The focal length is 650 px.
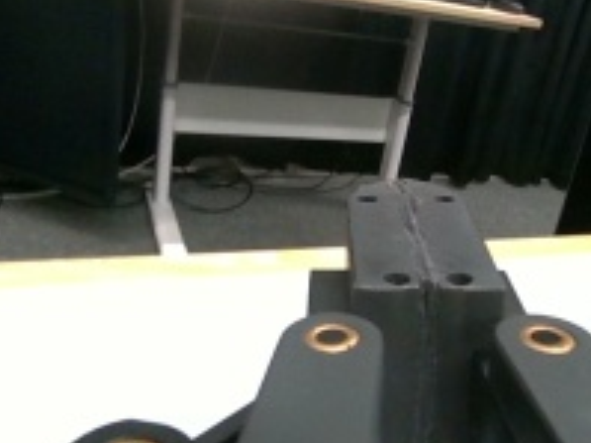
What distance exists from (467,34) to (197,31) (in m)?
0.928

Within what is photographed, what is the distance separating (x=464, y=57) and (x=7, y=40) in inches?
56.44

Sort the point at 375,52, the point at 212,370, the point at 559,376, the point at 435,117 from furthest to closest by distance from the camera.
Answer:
1. the point at 435,117
2. the point at 375,52
3. the point at 212,370
4. the point at 559,376

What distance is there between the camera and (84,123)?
1.532 metres

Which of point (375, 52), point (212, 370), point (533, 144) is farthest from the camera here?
point (533, 144)

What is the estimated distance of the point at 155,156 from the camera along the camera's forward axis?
69.40 inches

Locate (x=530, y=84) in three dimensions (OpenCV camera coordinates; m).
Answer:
(0.880, -0.512, 2.340)

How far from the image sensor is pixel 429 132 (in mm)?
2276

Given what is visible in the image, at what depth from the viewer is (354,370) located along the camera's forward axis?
6.5cm

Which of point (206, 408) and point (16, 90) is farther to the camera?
point (16, 90)

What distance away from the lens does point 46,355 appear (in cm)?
35.5

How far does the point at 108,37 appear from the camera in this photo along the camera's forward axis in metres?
1.419

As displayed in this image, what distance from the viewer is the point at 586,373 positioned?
2.53 inches

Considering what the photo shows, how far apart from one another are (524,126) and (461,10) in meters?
1.061

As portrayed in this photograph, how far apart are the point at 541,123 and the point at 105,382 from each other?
2.367 metres

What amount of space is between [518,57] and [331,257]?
2.002 meters

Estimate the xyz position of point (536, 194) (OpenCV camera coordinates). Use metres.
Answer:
(0.945, -0.106, 2.464)

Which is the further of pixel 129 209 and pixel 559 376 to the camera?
pixel 129 209

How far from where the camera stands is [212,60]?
6.119 ft

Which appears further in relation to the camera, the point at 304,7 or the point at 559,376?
the point at 304,7

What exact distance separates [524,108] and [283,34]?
1.044 metres

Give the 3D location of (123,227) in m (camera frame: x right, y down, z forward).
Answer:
(-0.453, 0.014, 1.734)

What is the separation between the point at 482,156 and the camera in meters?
2.387
